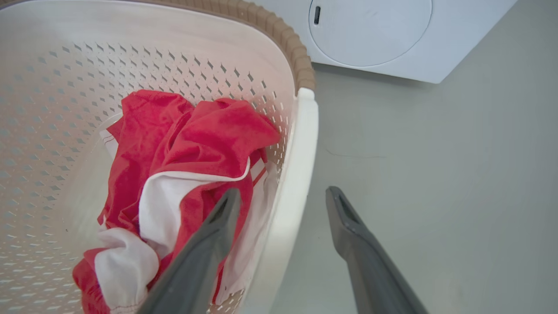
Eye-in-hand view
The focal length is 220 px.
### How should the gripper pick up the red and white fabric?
Pinch a raised fold, lift slowly.

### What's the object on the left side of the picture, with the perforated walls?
It's a white basket with small holes in its sides.

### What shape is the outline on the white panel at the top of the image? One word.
Round

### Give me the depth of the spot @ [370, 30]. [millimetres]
229mm.

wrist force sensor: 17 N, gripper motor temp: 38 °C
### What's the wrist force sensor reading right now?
The wrist force sensor reads 17 N.

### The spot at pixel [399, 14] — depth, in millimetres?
206mm.

